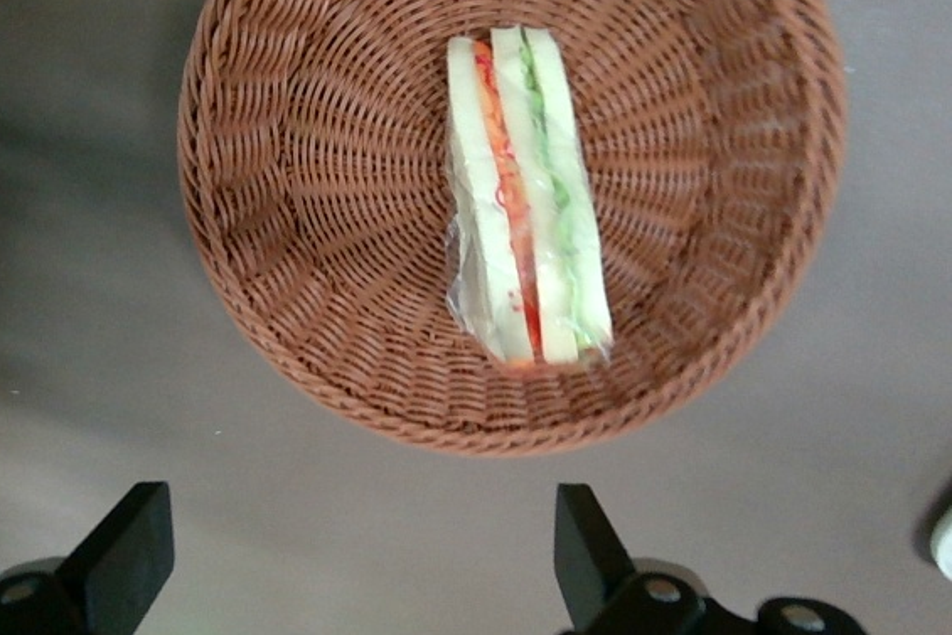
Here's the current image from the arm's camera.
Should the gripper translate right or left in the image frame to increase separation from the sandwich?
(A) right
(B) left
B
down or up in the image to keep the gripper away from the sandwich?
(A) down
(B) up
A
